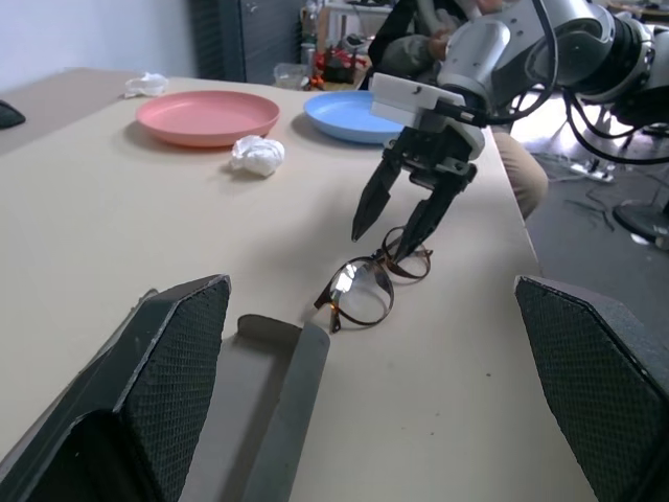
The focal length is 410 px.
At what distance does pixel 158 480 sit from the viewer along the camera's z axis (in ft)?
0.21

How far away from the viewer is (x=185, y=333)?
2.97 inches

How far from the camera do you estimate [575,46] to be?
0.983ft

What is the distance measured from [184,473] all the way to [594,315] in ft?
0.26

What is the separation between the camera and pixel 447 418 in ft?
0.75

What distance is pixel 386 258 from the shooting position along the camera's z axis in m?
0.33

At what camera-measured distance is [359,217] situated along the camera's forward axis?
34.1 centimetres

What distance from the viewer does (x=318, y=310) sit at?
291mm

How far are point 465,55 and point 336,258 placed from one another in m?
0.18

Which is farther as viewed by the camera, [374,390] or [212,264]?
[212,264]

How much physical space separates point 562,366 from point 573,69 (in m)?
0.32

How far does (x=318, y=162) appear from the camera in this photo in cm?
50.4

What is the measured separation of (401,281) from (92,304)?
0.22 meters

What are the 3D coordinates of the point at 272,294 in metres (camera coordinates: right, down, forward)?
(-0.045, 0.030, 0.302)

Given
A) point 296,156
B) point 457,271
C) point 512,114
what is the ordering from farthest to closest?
point 296,156, point 457,271, point 512,114

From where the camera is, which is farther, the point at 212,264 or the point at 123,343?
the point at 212,264

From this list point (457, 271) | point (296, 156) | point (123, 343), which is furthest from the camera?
point (296, 156)

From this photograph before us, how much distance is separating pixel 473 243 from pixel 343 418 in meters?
0.22

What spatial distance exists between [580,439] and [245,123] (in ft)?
1.90

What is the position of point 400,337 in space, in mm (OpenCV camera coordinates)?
(45, 56, 276)

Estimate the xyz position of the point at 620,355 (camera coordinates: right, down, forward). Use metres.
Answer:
(0.046, 0.016, 0.065)

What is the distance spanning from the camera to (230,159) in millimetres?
496

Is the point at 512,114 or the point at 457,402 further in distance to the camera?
the point at 512,114
